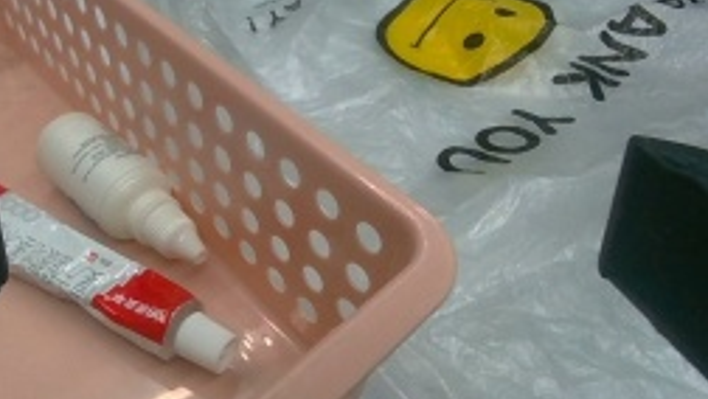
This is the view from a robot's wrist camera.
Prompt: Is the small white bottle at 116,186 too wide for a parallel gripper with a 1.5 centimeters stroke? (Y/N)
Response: Y

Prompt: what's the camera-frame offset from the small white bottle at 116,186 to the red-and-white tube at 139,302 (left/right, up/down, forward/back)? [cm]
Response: right by 1.3 centimeters, then down by 3.7 centimeters, then back by 2.1 centimeters

